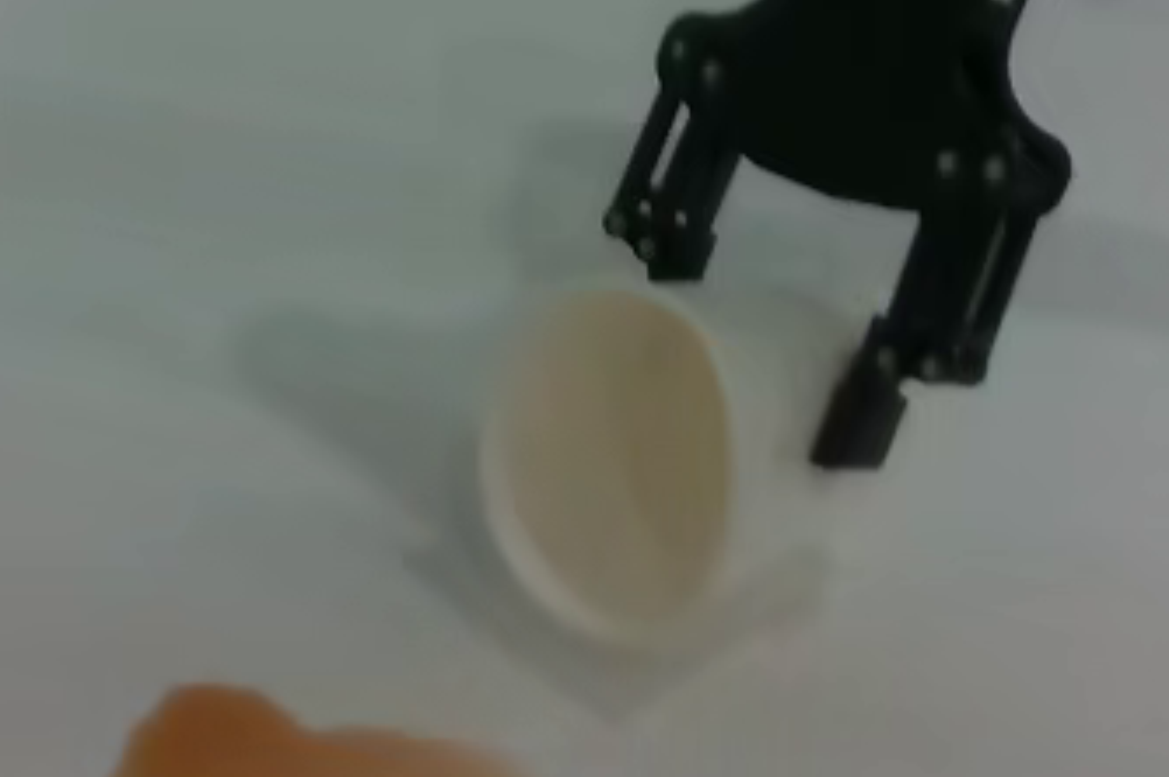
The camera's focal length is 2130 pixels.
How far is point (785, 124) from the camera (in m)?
0.449
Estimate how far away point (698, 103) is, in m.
0.468
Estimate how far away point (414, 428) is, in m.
0.526
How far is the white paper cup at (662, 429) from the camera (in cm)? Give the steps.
True size ≈ 7.7 cm
Opposite edges: (634, 641), (681, 291)
Apparent size = √((681 − 634)² + (641 − 291)²) = 353 px
Distance from the camera = focal length × true size / apparent size = 2130 × 7.7 / 353 = 46.5 cm
